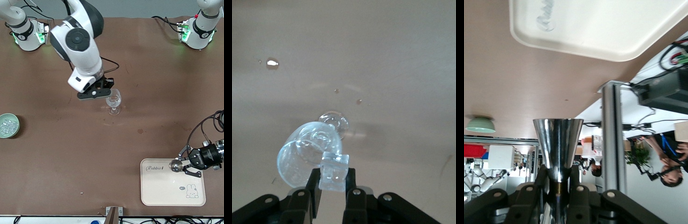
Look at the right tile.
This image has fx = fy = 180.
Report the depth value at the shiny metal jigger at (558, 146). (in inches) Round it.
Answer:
Approx. 5 inches.
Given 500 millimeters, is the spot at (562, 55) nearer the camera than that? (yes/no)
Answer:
Yes.
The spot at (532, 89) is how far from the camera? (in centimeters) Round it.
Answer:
Approx. 52 centimeters.
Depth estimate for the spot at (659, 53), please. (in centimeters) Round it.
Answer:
Approx. 35 centimeters.
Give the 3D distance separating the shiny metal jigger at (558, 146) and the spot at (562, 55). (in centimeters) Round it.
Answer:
Approx. 26 centimeters.
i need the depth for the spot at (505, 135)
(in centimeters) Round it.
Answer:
Approx. 140 centimeters.
